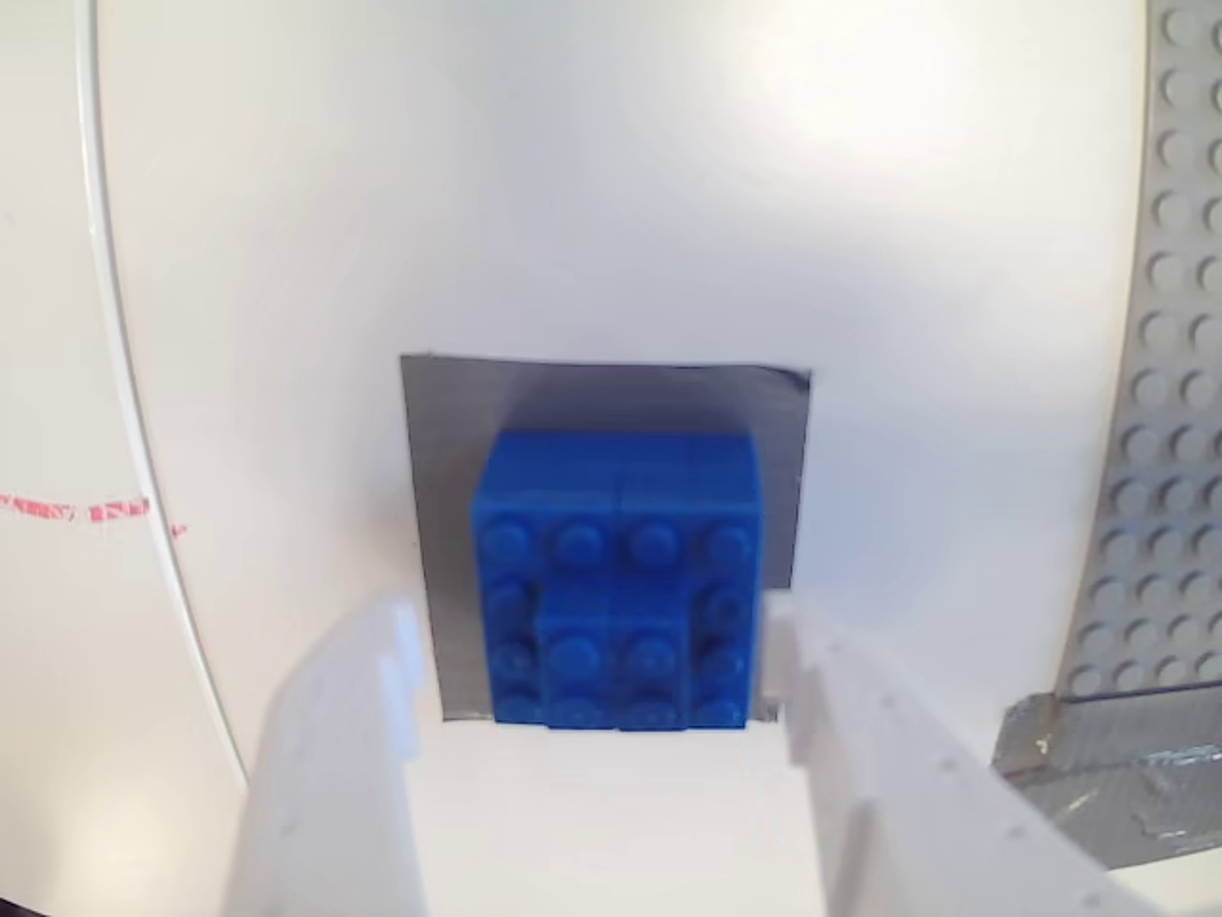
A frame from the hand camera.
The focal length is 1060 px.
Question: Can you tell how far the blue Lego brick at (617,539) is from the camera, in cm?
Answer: The distance between the lens and the blue Lego brick at (617,539) is 11.6 centimeters.

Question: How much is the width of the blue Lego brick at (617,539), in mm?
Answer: Measured across, the blue Lego brick at (617,539) comes to 32 millimeters.

